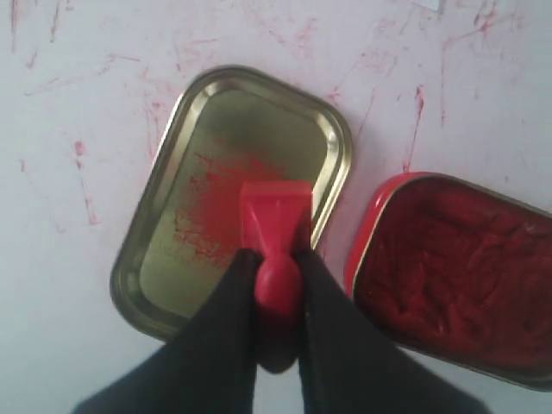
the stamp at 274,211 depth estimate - 4.5 inches
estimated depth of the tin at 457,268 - 8.4 inches
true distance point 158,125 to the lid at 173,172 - 0.9 inches
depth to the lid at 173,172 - 7.9 inches
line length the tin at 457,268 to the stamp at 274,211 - 5.5 inches
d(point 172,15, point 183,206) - 3.4 inches
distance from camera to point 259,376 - 8.6 inches
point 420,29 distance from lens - 8.0 inches
